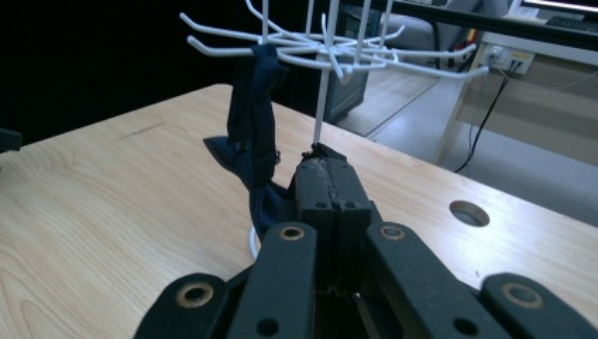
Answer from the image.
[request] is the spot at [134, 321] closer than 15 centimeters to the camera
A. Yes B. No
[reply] B
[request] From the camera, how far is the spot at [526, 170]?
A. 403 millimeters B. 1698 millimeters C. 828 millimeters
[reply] B
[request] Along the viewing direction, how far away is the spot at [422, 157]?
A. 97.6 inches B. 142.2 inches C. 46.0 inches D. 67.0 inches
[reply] D
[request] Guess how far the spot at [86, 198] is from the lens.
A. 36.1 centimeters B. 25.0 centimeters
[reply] A
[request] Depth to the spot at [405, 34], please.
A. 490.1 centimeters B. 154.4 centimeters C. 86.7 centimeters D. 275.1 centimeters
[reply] D
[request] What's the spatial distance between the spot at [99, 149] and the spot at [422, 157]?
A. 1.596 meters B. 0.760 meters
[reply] A
